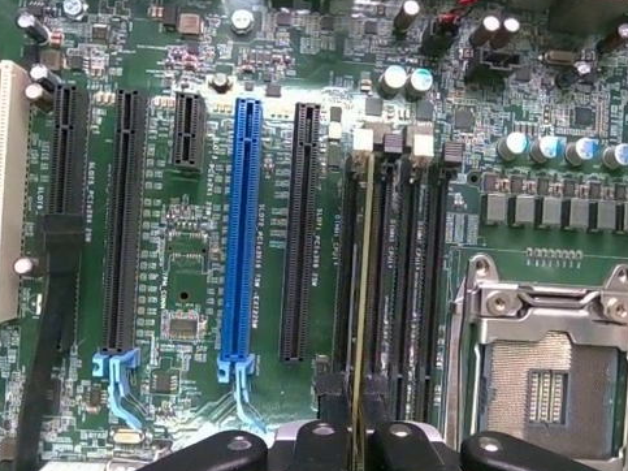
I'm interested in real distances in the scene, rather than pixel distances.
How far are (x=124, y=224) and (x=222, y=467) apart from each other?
0.106 metres

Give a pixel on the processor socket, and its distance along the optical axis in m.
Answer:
(549,379), 0.188 m

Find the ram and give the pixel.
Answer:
(363,301)

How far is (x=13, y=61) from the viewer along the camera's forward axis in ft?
0.594

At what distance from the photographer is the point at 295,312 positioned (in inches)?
7.12

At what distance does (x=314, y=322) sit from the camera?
186mm

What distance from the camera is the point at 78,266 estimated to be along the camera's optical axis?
0.593ft

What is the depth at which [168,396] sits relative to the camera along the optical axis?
0.183 m

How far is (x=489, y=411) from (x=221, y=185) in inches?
5.05

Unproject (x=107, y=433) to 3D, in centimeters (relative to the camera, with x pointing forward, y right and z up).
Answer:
(18.1, -7.4, -7.1)

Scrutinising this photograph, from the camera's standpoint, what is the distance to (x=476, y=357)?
18.4cm

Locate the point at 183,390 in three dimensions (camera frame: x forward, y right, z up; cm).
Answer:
(18.3, -4.7, -5.6)

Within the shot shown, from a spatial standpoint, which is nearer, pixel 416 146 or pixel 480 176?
pixel 416 146

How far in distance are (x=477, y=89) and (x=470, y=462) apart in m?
0.139

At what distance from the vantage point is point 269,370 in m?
0.185

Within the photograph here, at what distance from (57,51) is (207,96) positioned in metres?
0.054

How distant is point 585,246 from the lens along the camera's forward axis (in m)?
0.192
